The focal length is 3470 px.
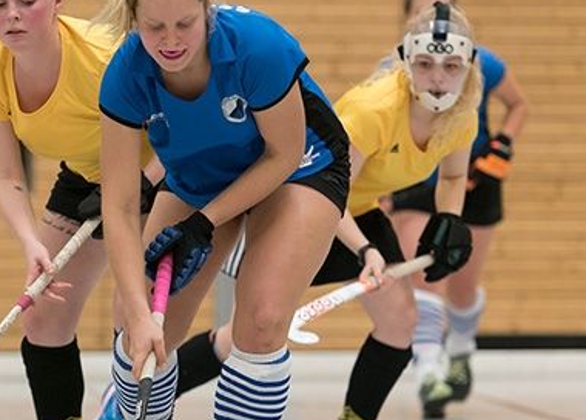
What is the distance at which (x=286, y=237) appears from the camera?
750 centimetres

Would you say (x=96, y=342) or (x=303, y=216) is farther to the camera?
(x=96, y=342)

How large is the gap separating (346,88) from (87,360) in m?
2.50

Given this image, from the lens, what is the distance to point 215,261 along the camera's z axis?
25.8 ft

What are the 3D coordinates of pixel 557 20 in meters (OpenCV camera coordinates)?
(1.61, -1.15, 21.08)

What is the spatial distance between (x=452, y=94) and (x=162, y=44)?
3.16 metres

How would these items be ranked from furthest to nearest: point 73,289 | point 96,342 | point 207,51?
1. point 96,342
2. point 73,289
3. point 207,51

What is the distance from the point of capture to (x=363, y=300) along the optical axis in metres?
10.5

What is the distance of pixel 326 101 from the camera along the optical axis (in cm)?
799

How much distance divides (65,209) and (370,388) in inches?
66.2

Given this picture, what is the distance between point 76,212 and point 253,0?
1213 cm

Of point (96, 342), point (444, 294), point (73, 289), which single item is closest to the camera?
point (73, 289)

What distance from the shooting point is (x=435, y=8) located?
10.3 metres

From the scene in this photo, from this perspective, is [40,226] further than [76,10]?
No

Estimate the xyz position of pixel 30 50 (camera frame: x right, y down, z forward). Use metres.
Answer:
(-0.62, -0.37, 8.15)

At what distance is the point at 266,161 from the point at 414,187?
6108mm

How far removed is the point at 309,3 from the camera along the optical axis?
68.3 feet

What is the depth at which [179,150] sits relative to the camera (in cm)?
748

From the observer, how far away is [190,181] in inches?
303

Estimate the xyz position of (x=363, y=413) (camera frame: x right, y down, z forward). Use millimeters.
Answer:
(205, 592, 10121)

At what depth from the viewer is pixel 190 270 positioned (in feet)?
24.3

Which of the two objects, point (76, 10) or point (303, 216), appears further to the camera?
point (76, 10)

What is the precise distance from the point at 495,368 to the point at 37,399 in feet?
37.3
